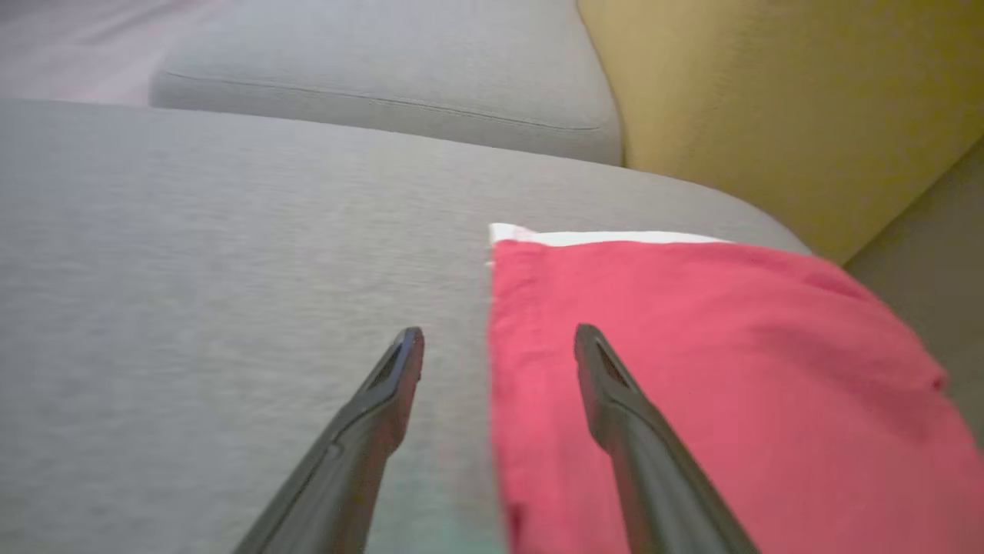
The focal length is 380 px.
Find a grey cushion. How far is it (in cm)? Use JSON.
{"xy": [473, 71], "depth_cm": 42.9}
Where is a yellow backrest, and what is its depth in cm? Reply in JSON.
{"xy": [801, 102], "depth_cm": 32.3}
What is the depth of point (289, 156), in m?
0.234
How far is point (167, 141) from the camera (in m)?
0.228
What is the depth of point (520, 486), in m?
0.120
